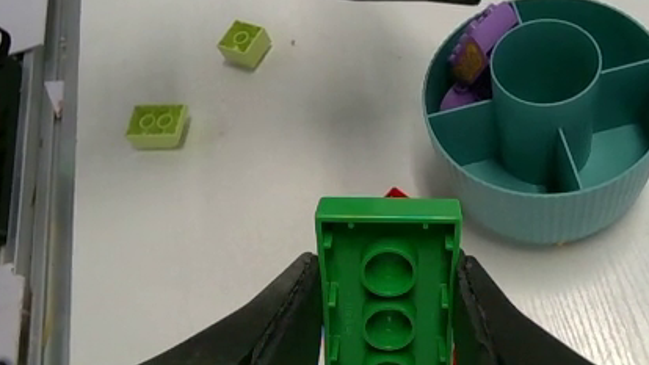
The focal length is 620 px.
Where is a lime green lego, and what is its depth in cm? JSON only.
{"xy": [246, 43], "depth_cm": 53.0}
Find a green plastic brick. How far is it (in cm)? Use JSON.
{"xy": [389, 251], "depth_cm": 13.6}
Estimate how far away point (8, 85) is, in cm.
57.0
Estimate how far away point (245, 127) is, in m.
0.514
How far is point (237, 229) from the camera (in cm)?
47.0
